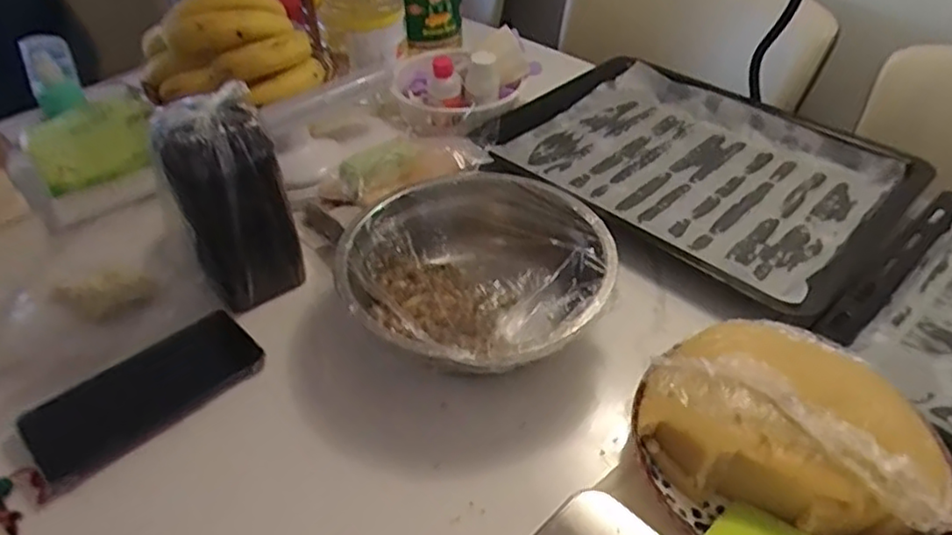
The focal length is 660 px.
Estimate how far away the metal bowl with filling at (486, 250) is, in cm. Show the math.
Opposite edges: (334, 271), (617, 271)
Real size ≈ 23.0 cm
Size in pixels = 617 - 334 = 283 px
Distance = focal length × real size / size in pixels = 660 × 23.0 / 283 = 53.6 cm
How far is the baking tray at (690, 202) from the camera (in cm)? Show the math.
Opposite edges: (566, 82), (880, 255)
Real size ≈ 37.1 cm
Size in pixels = √((880 - 566)² + (255 - 82)²) = 359 px
Distance = focal length × real size / size in pixels = 660 × 37.1 / 359 = 68.2 cm
